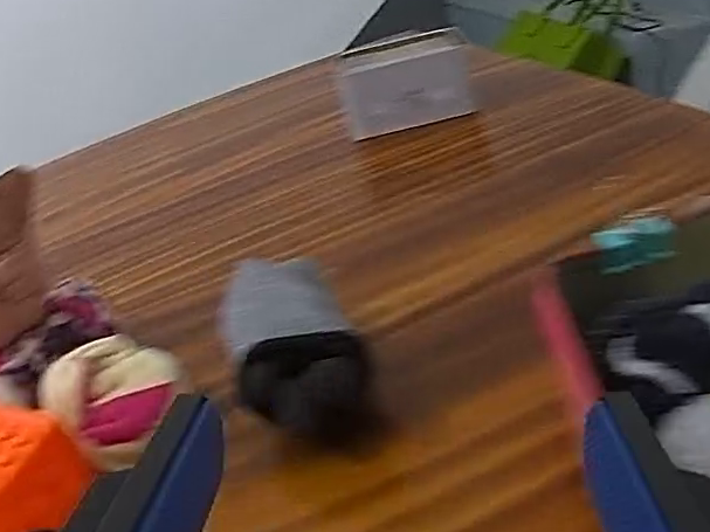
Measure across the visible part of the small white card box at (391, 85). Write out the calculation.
Physical span ≈ 11.0 cm
Edges: (339, 98), (469, 68)
Span in pixels = √((469 − 339)² + (98 − 68)²) = 133 px
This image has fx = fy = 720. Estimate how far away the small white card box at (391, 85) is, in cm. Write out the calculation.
Distance = focal length × physical span ÷ span in pixels = 720 × 11.0 ÷ 133 = 59.5 cm
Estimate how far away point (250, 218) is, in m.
0.515
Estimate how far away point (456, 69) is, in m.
0.583
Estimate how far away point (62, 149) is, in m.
1.893
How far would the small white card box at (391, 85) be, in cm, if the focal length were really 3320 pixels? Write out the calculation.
Distance = focal length × physical span ÷ span in pixels = 3320 × 11.0 ÷ 133 = 274.6 cm
